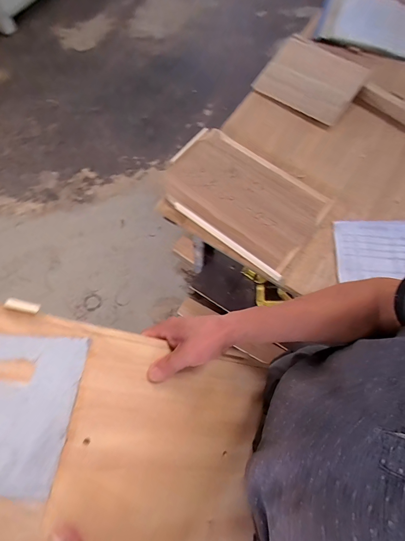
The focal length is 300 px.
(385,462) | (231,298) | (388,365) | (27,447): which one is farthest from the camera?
(231,298)

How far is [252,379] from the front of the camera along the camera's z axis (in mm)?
475

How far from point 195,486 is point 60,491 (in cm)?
17.0

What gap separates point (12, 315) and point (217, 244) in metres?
0.567

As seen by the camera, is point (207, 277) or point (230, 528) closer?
point (230, 528)

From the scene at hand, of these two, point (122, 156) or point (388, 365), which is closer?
point (388, 365)

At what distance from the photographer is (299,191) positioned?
33.39 inches

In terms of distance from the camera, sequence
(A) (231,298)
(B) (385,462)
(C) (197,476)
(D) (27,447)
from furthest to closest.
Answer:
(A) (231,298) → (C) (197,476) → (D) (27,447) → (B) (385,462)

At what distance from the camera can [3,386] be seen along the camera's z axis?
31.1 cm

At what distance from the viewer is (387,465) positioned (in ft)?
0.724

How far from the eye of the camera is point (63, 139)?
1.838 m

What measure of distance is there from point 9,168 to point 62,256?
0.657 meters

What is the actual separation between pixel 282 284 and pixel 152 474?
0.520 meters

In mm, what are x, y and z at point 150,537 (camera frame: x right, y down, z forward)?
(-62, 316, 359)

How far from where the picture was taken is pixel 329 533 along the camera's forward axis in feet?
0.760

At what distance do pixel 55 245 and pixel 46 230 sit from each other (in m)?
0.105

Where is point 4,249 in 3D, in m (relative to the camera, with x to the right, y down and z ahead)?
(-1.080, -0.115, 1.650)

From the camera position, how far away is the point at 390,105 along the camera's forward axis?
3.284 ft

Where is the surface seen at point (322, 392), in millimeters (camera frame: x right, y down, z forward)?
(136, 138, 343)

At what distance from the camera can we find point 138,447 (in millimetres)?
370

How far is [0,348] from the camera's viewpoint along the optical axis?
0.314 metres

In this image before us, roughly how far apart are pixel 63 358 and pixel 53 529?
16.7cm

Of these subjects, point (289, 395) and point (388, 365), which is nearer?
point (388, 365)
